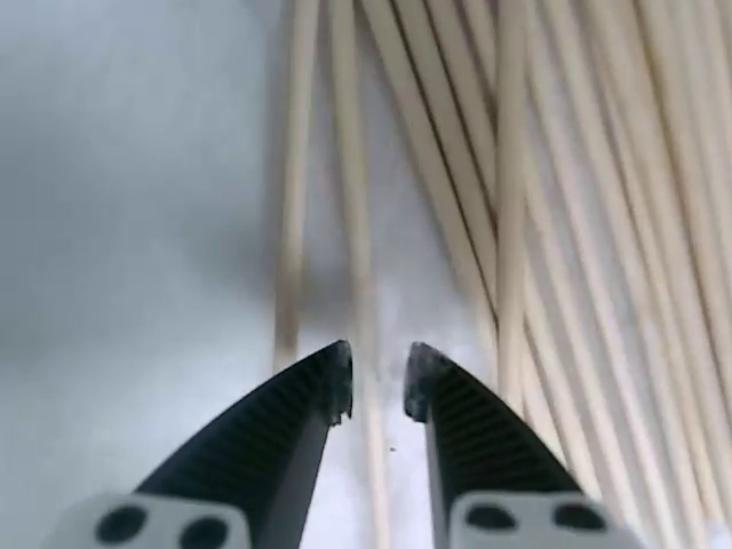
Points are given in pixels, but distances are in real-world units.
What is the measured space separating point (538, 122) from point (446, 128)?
0.88 inches

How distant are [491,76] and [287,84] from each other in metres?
0.047

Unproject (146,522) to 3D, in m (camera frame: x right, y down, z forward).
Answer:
(-0.032, 0.035, 0.073)

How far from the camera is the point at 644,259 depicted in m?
0.134

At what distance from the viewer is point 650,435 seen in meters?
0.148

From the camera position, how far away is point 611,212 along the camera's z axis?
0.130 metres

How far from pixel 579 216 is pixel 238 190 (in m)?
0.084

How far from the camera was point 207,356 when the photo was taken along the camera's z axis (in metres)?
0.131

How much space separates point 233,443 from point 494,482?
0.046m

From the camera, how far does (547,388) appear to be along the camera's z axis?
0.141m

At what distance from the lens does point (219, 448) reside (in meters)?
0.093

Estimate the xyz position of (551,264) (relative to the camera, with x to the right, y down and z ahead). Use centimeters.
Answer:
(4.5, -0.3, 13.3)

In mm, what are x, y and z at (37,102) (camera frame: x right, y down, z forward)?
(-74, -38, 113)

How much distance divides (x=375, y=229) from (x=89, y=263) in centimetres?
6.8

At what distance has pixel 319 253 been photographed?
12.8 cm

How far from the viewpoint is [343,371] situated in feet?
0.400

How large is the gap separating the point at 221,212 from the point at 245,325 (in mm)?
29

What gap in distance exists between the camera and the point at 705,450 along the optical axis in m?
0.151
